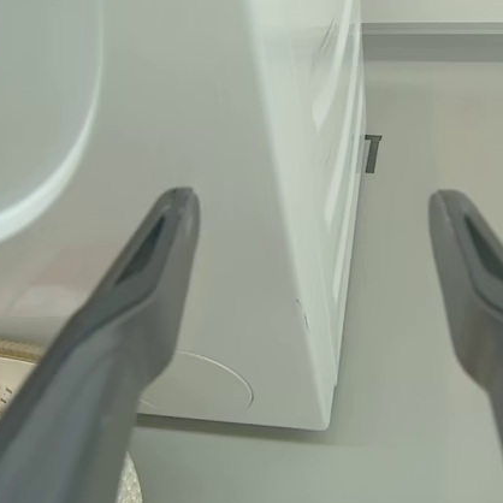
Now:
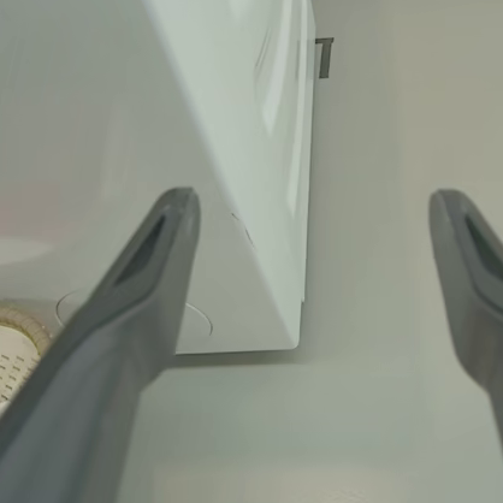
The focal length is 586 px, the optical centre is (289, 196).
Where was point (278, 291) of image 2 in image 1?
[318, 370]
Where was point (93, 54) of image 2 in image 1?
[215, 160]
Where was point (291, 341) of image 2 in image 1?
[323, 422]
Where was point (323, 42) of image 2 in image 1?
[371, 139]
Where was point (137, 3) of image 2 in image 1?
[262, 127]
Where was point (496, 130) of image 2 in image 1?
out of view
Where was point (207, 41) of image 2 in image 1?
[300, 152]
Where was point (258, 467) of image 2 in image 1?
out of view
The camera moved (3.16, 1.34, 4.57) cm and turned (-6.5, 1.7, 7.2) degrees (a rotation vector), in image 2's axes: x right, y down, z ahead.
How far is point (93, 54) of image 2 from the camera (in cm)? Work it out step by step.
In image 1: (215, 160)
Lens distortion: small
With the camera's turn undone = (215, 160) rotated by (6.5, -1.7, -7.2) degrees = (188, 103)
Disparity in x = 188 - 93 = 95 px
Pixels from centre = 188 - 289 = -101 px
Depth = (focal length * move right - pixels from centre * move ahead) / disparity = (586 * 3.16 - (-101) * 4.57) / 95 = (1851.76 - (-461.57)) / 95 = 2313.33 / 95 = 24.4 cm
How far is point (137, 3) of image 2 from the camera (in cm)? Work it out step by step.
In image 1: (262, 127)
Lens distortion: small
With the camera's turn undone = (262, 127) rotated by (6.5, -1.7, -7.2) degrees = (231, 64)
Disparity in x = 231 - 137 = 94 px
Pixels from centre = 231 - 289 = -58 px
Depth = (focal length * move right - pixels from centre * move ahead) / disparity = (586 * 3.16 - (-58) * 4.57) / 94 = (1851.76 - (-265.06)) / 94 = 2116.82 / 94 = 22.5 cm
